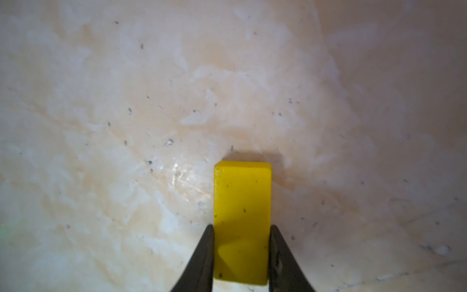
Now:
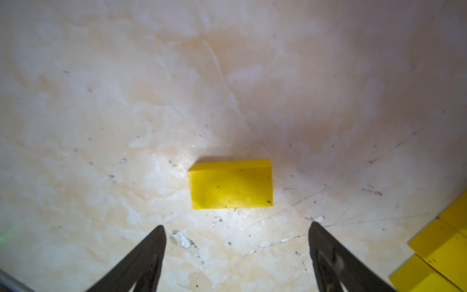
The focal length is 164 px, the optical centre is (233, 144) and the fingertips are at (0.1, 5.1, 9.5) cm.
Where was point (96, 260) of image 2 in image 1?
[106, 278]
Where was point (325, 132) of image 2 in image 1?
[462, 122]
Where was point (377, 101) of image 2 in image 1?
out of view
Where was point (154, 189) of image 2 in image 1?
[204, 184]
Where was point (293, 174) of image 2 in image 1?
[408, 179]
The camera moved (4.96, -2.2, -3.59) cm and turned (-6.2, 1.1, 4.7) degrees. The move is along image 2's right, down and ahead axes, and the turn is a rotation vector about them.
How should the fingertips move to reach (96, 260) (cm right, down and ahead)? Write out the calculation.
Match in image 1: (106, 278)
Lens distortion: small
Corrected for the turn = (106, 278) rotated by (6.2, -1.1, -4.7) degrees = (121, 261)
Disparity in x = 121 - 96 = 25 px
Pixels from centre = 121 - 233 = -112 px
Depth = (focal length * move right - pixels from centre * move ahead) / disparity = (164 * 4.96 - (-112) * (-3.59)) / 25 = (813.44 - 402.08) / 25 = 411.36 / 25 = 16.5 cm
Right of the camera: about -13.9 cm
Down from the camera: about 10.9 cm
Offset = (right, down, depth) - fingertips = (-13.9, 10.9, 16.5) - (0.1, 5.1, 9.5) = (-14.0, 5.8, 7.0) cm
If I closed now, would that point be between the fingertips? no
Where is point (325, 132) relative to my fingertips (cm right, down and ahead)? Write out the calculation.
Match in image 1: (462, 122)
Lens distortion: small
Corrected for the turn = (462, 122) rotated by (6.2, -1.1, -4.7) degrees = (456, 86)
Disparity in x = 456 - 325 = 131 px
Pixels from centre = 456 - 233 = 223 px
Depth = (focal length * move right - pixels from centre * move ahead) / disparity = (164 * 4.96 - 223 * (-3.59)) / 131 = (813.44 - (-800.57)) / 131 = 1614.01 / 131 = 12.3 cm
Right of the camera = (x - centre x) * depth / focal length = (325 - 233) * 12.3 / 164 = 6.9 cm
Down from the camera = (y - centre y) * depth / focal length = (132 - 144) * 12.3 / 164 = -0.9 cm
Offset = (right, down, depth) - fingertips = (6.9, -0.9, 12.3) - (0.1, 5.1, 9.5) = (6.8, -6.0, 2.8) cm
If I closed now, would that point be between the fingertips? no
